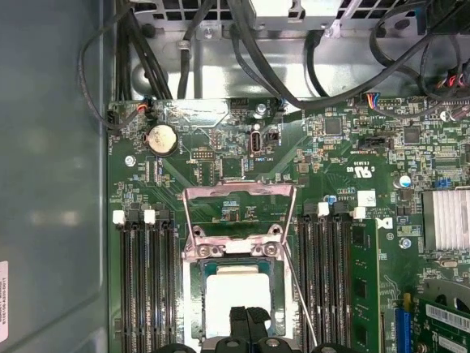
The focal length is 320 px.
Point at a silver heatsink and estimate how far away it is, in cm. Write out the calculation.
Pixel: (456, 220)
Opposite edges: (455, 189), (456, 249)
Size in the image = √((456 − 455)² + (249 − 189)²) = 60 px
Real size ≈ 4.2 cm
Depth = focal length × real size / size in the image = 320 × 4.2 / 60 = 22.4 cm
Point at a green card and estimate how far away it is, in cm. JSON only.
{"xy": [456, 342], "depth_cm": 17.5}
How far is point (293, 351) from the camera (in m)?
0.110
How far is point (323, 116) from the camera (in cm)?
23.3
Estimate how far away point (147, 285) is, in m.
0.223
